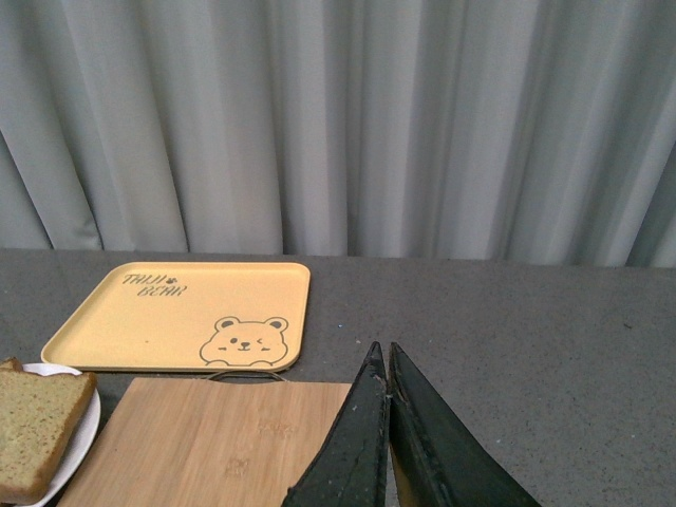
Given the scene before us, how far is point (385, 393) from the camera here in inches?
3.17

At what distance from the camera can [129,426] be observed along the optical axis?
0.404 metres

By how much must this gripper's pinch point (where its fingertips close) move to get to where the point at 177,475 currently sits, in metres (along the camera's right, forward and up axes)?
(-0.146, 0.260, -0.165)

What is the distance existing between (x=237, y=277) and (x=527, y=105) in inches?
19.64

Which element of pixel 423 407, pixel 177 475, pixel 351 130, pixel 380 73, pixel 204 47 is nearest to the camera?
pixel 423 407

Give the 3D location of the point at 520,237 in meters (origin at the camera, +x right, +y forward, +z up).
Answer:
(0.313, 0.722, 0.037)

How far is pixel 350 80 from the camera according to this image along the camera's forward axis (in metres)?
0.601

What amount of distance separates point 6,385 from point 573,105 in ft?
2.467

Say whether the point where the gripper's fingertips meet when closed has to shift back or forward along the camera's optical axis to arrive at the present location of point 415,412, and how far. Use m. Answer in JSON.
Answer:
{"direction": "back", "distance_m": 0.025}

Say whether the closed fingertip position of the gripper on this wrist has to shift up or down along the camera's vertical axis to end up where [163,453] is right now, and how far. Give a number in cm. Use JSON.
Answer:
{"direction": "down", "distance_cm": 15.5}

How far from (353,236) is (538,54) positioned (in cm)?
38.2

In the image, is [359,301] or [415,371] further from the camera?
[359,301]

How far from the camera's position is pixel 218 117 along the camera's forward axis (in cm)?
59.1

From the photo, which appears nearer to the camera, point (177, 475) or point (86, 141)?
point (177, 475)

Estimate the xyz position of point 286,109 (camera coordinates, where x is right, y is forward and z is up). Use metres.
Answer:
(-0.075, 0.613, 0.218)

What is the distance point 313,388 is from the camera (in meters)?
0.443

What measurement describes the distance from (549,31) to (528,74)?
6.1 cm

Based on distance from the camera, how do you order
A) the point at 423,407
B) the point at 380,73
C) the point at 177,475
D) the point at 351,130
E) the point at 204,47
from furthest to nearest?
the point at 351,130 → the point at 380,73 → the point at 204,47 → the point at 177,475 → the point at 423,407

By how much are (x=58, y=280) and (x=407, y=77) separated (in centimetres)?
60.9

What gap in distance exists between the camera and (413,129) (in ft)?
1.990

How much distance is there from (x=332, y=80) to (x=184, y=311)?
376 mm

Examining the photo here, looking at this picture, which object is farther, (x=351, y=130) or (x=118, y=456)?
(x=351, y=130)

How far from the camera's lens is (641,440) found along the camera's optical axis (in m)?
0.402

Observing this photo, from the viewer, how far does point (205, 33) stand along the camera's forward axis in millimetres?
532

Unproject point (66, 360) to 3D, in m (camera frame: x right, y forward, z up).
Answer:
(-0.324, 0.496, -0.121)

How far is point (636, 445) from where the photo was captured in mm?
398

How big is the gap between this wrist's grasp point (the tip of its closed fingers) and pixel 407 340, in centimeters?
44.2
